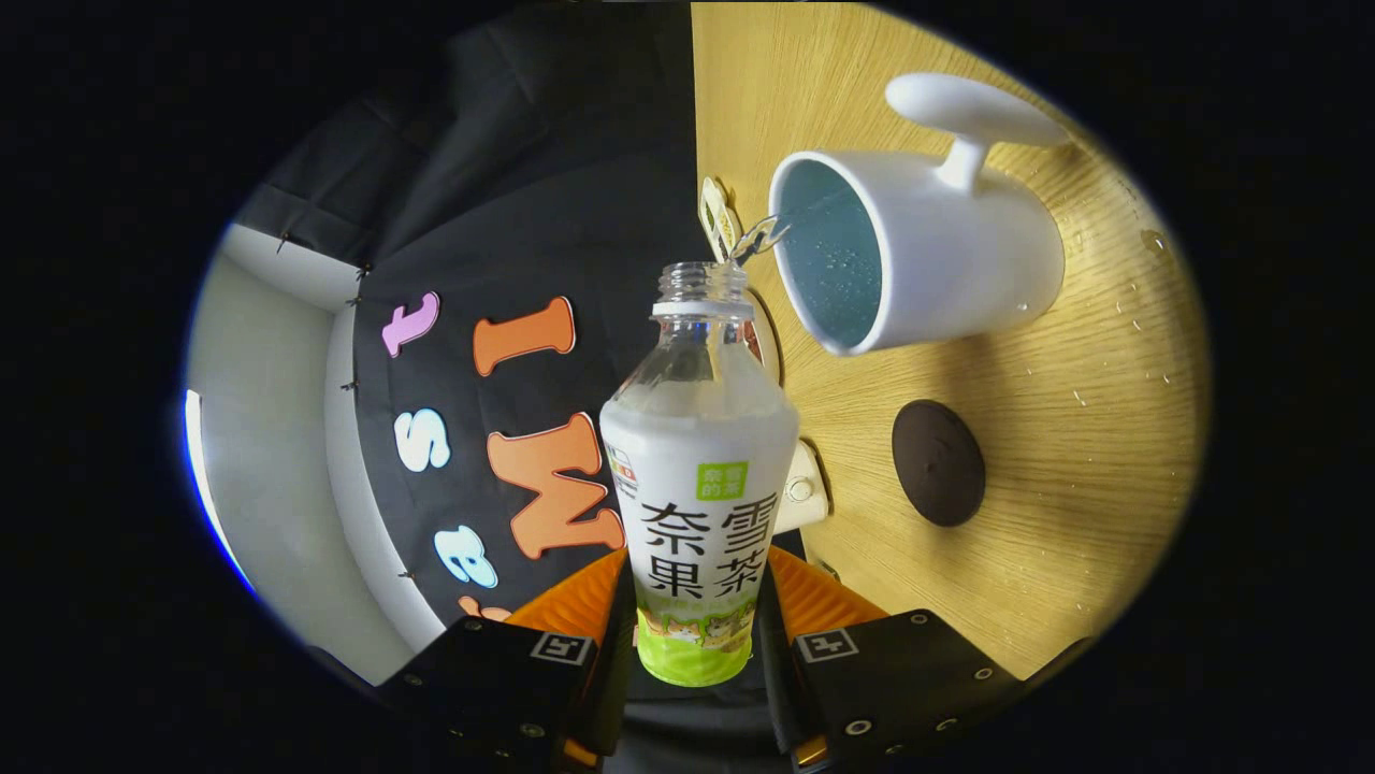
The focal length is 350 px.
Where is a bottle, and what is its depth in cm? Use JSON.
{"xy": [699, 415], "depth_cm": 8.6}
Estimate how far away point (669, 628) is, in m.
0.111
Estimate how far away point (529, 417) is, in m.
0.699
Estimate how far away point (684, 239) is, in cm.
74.5
